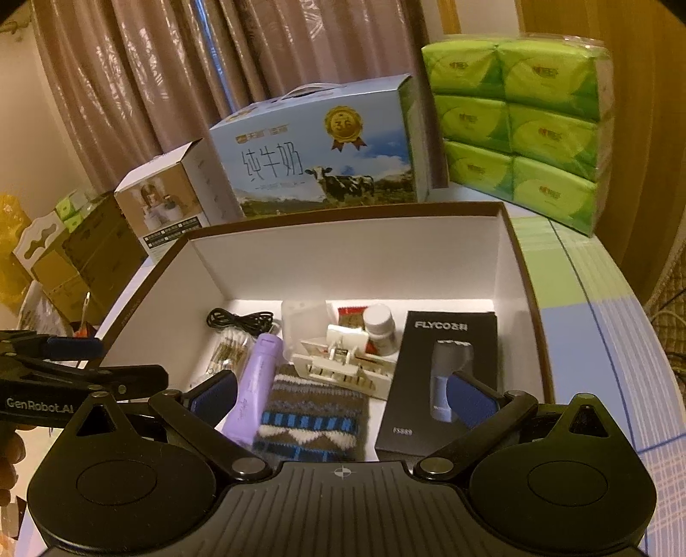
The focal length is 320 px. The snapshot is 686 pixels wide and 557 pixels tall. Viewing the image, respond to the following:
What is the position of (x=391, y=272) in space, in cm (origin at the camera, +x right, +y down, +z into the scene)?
(4.9, -2.3, 31.8)

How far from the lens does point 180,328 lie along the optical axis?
33.3 cm

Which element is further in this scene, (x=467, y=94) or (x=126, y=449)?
(x=467, y=94)

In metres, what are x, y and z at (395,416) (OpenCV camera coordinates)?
(0.037, 0.084, 0.209)

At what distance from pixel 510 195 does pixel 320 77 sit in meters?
0.948

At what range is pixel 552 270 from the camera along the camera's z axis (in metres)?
0.319

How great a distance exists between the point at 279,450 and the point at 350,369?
0.087 m

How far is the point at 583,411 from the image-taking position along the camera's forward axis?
0.067 m

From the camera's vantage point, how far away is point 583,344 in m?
0.244

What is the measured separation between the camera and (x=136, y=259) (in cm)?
115.3

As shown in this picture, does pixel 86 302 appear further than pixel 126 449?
Yes

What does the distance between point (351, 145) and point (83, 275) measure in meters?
1.021

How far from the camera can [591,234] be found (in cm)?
33.2

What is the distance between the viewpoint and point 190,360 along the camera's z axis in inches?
13.56

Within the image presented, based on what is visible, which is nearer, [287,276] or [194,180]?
[287,276]

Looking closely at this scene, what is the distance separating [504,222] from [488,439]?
0.214m

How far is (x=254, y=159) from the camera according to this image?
0.406 metres
